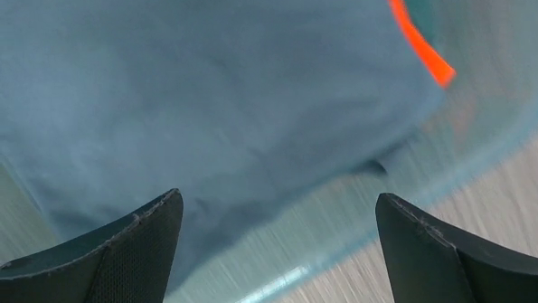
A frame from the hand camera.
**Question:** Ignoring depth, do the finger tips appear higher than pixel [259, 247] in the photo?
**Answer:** yes

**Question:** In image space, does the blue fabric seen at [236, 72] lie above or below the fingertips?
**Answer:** above

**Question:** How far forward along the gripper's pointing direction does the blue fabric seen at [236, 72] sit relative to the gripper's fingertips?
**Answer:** ~9 cm

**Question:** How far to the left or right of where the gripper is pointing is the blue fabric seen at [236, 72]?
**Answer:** 3 cm to the left

